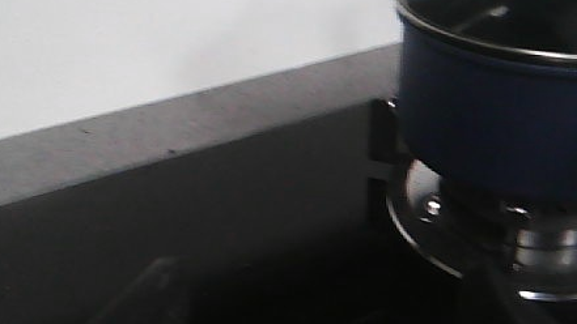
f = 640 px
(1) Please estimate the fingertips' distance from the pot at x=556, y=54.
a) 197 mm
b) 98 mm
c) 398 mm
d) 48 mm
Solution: a) 197 mm
